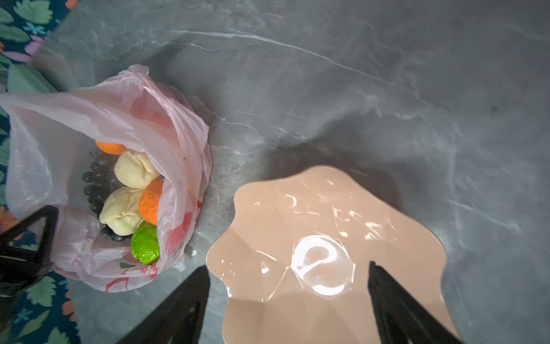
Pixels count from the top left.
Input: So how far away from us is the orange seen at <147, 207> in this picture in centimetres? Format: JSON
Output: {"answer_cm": 27.1}
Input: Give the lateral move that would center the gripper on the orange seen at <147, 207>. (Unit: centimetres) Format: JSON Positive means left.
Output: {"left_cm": 19.4}
